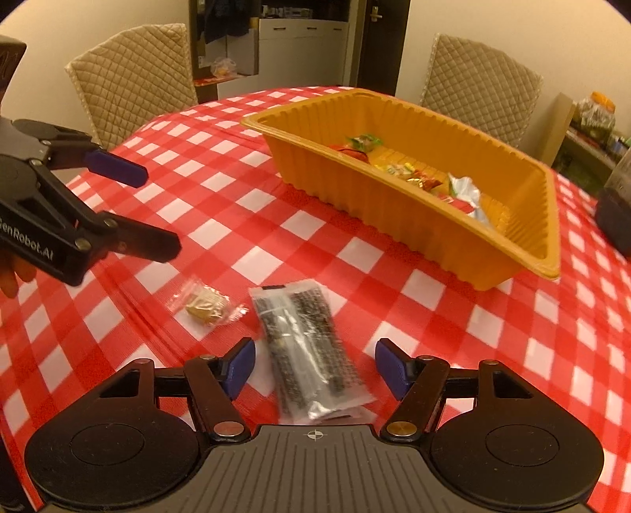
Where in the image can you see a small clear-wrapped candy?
[205,306]

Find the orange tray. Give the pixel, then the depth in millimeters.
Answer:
(398, 220), 208 millimeters

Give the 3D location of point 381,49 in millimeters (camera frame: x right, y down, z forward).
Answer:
(680, -2301, 2335)

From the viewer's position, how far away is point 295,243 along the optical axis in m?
0.23

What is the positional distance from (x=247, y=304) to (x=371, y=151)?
0.25m

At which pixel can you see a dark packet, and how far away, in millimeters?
(311, 347), 139 millimeters

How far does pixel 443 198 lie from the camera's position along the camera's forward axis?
20.9 centimetres

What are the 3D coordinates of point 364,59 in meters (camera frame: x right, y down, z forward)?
(0.537, -2.290, 2.535)

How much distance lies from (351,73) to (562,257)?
125.57 inches

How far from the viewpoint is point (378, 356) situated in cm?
13.2

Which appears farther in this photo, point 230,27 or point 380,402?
point 230,27

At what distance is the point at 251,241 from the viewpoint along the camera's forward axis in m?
0.23

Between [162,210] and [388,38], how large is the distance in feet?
10.32

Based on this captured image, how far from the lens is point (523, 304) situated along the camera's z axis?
7.77 inches

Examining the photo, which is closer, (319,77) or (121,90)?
(121,90)

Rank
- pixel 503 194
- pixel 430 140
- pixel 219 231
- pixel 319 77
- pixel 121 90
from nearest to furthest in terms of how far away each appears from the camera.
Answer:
pixel 219 231 → pixel 503 194 → pixel 430 140 → pixel 121 90 → pixel 319 77

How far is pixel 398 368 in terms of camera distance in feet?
0.35

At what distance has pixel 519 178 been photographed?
26.1cm

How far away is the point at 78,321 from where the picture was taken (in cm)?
16.4

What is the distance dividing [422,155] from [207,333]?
310 mm
